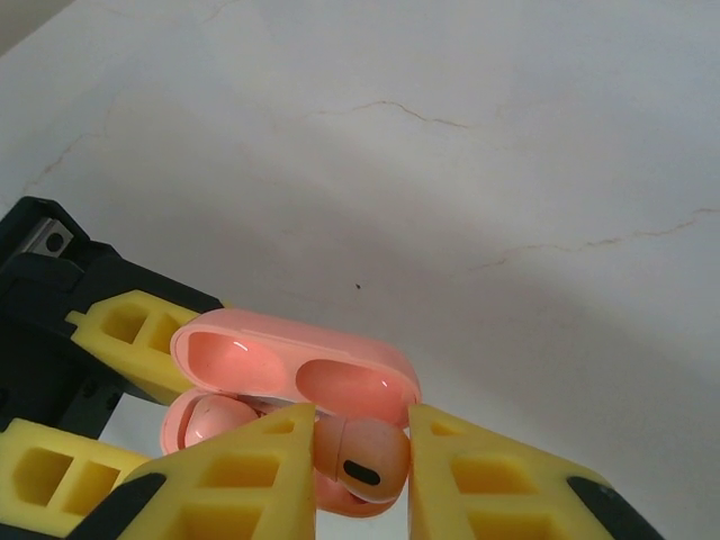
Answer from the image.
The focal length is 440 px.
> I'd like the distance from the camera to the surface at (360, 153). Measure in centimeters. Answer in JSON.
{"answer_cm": 32.2}
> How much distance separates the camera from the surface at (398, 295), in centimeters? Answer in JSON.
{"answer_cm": 27.0}
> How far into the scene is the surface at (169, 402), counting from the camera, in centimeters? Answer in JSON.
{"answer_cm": 13.1}
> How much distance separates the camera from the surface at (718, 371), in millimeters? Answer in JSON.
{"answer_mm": 222}
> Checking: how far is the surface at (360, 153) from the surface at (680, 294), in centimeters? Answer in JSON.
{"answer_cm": 21.7}
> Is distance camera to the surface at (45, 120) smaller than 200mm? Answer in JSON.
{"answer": false}
